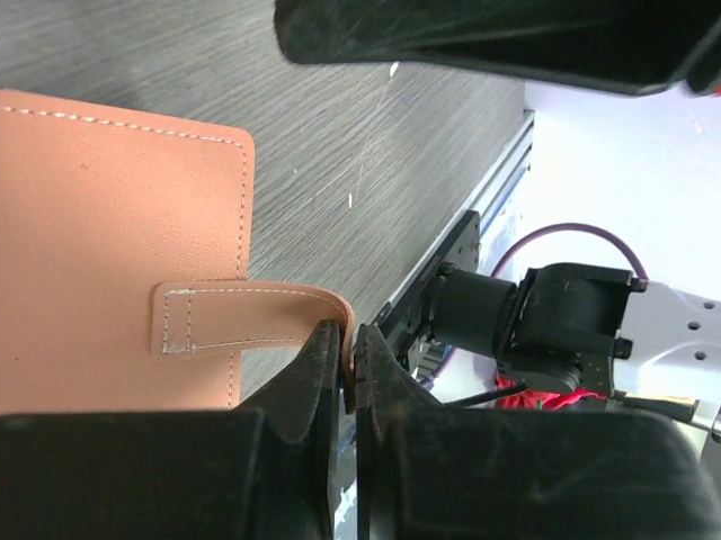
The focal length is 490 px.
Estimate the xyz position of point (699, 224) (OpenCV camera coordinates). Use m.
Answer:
(0.391, -0.053, 0.565)

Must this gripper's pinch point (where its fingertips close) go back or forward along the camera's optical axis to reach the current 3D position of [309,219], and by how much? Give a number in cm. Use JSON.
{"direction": "forward", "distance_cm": 9.6}

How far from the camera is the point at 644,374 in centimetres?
29.2

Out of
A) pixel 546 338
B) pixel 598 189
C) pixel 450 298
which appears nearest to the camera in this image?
pixel 546 338

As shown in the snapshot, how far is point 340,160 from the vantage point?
25.7cm

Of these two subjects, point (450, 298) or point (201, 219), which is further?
point (450, 298)

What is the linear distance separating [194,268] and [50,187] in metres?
0.038

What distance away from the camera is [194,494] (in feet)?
0.100

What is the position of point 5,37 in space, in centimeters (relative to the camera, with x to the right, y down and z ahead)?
(-8.8, -5.7, 11.8)

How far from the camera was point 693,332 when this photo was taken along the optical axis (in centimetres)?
28.8

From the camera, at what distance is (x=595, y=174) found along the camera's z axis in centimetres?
59.4

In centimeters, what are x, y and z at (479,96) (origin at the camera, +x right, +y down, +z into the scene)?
(10.0, -14.7, 41.2)

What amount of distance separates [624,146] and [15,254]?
603 mm

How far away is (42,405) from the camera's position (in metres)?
0.115

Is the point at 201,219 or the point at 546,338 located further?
the point at 546,338

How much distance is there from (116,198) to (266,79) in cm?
10.6

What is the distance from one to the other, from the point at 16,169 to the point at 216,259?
49 millimetres

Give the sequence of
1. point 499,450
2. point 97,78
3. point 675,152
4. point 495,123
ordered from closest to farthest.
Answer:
point 499,450
point 97,78
point 495,123
point 675,152

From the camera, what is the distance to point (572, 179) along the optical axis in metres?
0.612

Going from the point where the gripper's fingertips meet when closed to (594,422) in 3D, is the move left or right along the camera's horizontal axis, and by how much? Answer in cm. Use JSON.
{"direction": "right", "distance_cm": 2.1}

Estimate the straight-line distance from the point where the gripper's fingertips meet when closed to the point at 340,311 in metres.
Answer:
0.007

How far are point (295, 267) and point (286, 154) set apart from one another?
0.057m

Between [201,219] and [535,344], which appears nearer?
[201,219]

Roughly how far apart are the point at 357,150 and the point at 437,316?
0.163 metres

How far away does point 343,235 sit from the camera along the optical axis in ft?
0.905

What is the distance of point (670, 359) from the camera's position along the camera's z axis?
11.23 inches

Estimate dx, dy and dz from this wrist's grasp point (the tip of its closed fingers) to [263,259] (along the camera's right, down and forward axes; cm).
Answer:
(-3.9, -2.4, 7.2)
